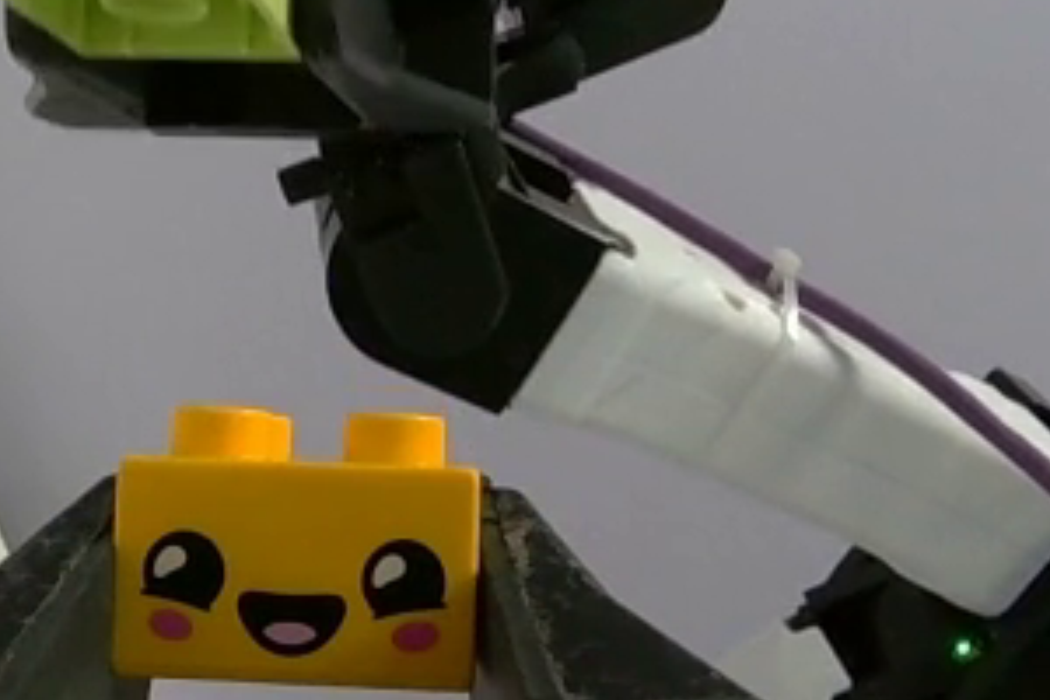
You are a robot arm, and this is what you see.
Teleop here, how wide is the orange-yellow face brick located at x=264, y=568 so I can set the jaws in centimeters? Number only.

1.9

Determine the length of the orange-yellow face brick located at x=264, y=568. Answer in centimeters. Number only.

3.2

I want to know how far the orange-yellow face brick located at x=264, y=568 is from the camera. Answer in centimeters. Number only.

11.9

